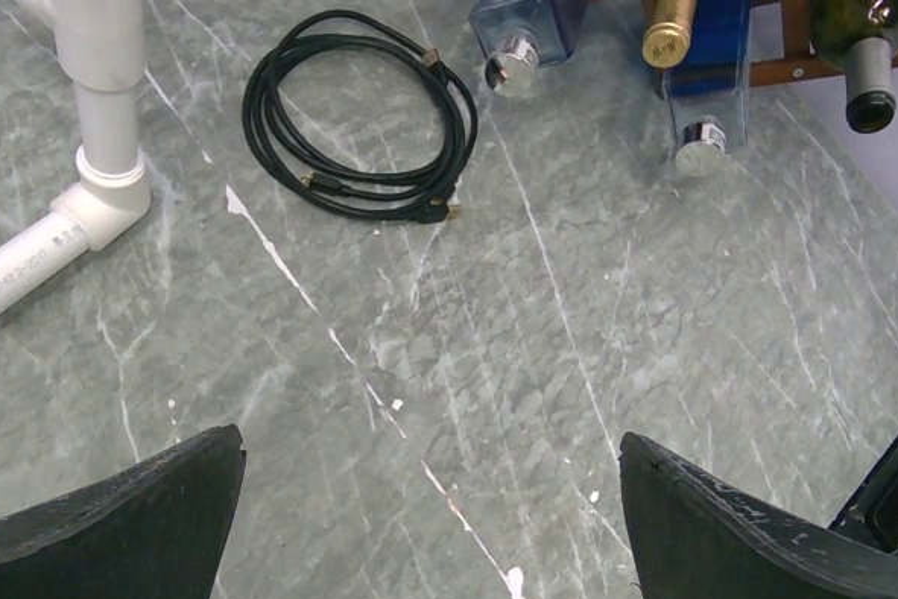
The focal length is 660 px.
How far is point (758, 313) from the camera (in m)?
0.549
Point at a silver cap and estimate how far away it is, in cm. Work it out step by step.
Position in the image: (701, 152)
Endpoints: (700, 122), (700, 175)
Span in the image = 175 − 122 = 53 px
Real span ≈ 3.8 cm
Depth = focal length × real span ÷ span in the image = 660 × 3.8 ÷ 53 = 47.3 cm
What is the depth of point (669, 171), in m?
0.575
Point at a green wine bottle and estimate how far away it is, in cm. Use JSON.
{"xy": [844, 34], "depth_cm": 48.7}
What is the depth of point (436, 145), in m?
0.490
